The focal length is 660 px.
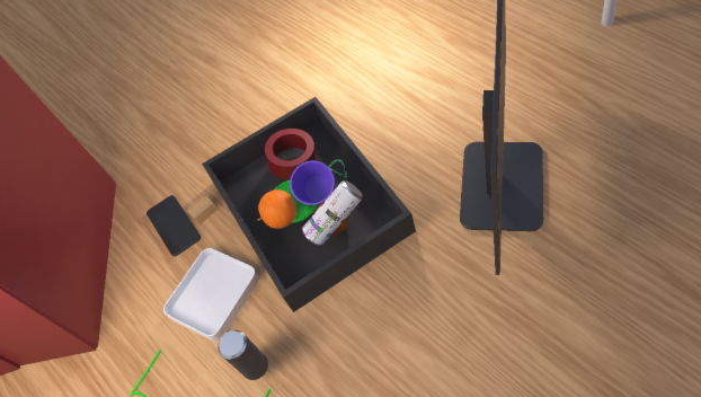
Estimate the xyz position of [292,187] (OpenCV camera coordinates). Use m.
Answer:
(-0.118, -0.022, 1.360)

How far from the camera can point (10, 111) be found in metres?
1.249

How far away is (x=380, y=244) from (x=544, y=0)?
80.7 centimetres

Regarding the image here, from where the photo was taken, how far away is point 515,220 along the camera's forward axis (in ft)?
4.371

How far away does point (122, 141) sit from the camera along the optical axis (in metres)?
1.683

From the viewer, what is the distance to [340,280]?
1.351 m

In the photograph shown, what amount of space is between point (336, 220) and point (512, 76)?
58.2 cm

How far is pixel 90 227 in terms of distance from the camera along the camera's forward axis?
1454 millimetres

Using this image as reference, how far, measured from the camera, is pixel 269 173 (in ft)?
5.028

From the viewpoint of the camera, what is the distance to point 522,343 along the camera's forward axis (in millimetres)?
1211

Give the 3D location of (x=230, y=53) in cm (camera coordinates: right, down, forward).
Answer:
(-32.2, -38.9, 177.6)

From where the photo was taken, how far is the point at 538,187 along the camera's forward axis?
136.1cm

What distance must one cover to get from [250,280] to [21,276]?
1.347ft
